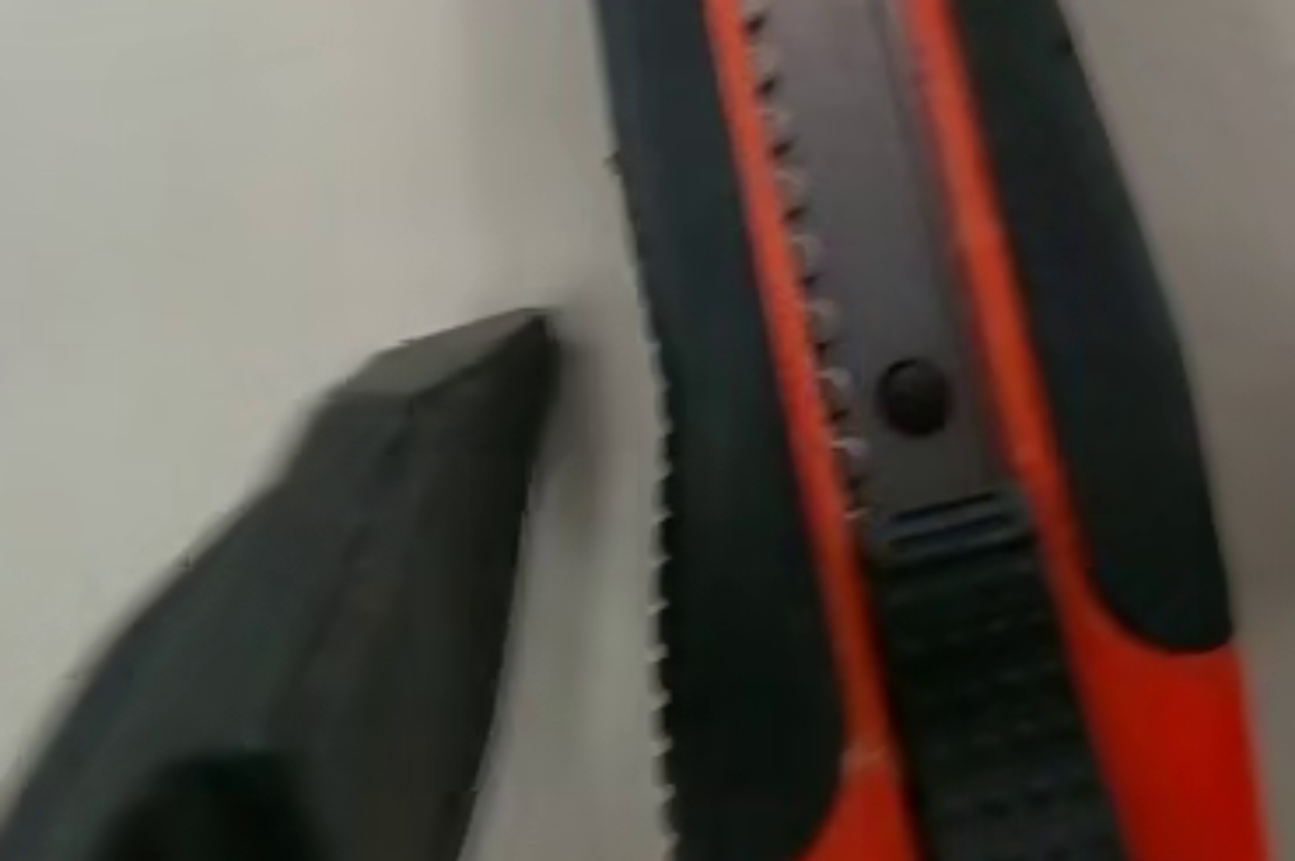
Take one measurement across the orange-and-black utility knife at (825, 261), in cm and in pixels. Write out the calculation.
True size ≈ 3.1 cm
Edge pixels: (643, 283), (1137, 224)
Size in pixels = sqrt((1137 - 643)^2 + (283 - 224)^2) = 498 px
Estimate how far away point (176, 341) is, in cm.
10.0
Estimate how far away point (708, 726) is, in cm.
8.1
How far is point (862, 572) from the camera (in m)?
0.082
